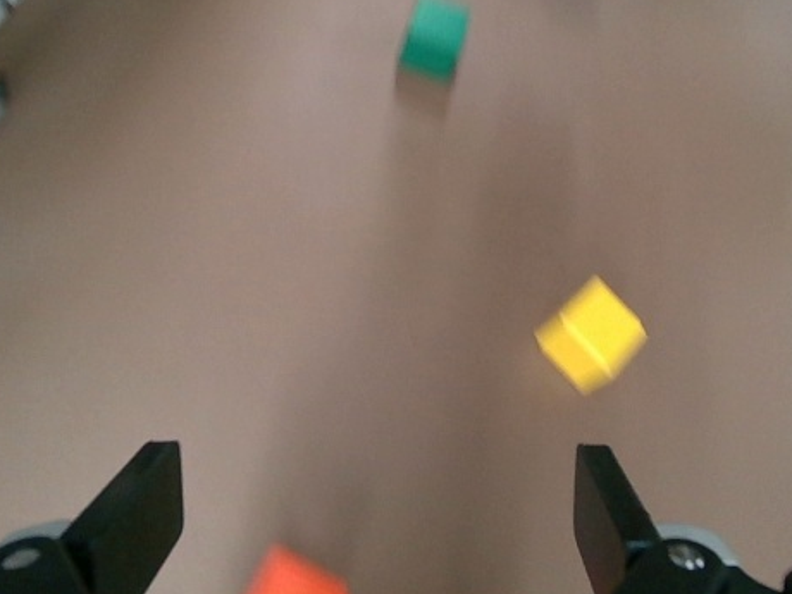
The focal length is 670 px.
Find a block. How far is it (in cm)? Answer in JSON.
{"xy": [439, 18], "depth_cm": 61.6}
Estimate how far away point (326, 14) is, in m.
0.635
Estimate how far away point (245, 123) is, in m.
0.552
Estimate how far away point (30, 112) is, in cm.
50.2
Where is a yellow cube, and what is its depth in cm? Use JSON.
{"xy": [596, 334], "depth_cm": 49.7}
